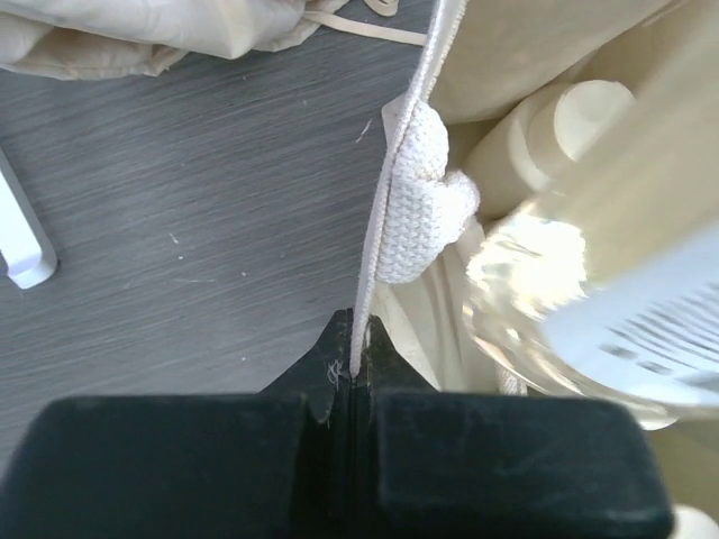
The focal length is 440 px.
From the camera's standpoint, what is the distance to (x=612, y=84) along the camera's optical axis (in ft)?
0.74

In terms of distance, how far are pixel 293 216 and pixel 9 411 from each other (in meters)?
0.30

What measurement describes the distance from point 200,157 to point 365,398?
1.136 feet

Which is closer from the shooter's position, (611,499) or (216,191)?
(611,499)

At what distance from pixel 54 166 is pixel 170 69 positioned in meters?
0.13

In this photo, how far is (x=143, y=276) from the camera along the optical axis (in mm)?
375

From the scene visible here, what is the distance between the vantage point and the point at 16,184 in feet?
1.20

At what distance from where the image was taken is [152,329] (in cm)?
37.6

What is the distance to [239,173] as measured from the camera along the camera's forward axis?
37.5 cm

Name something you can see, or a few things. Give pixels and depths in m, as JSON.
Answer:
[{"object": "webbing handle", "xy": [418, 213], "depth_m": 0.107}]

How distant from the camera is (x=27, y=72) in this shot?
188 millimetres

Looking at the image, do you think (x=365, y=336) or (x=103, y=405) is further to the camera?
(x=365, y=336)

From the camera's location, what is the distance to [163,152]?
373mm

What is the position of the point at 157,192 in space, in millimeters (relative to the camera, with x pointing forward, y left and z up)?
(374, 172, 67)

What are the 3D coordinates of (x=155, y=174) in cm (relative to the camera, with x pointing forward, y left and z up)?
(37.4, 17.4, 8.3)

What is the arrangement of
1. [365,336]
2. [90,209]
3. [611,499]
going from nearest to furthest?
1. [611,499]
2. [365,336]
3. [90,209]

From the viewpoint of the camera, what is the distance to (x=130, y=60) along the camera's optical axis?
0.816 ft

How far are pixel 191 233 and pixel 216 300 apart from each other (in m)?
0.06
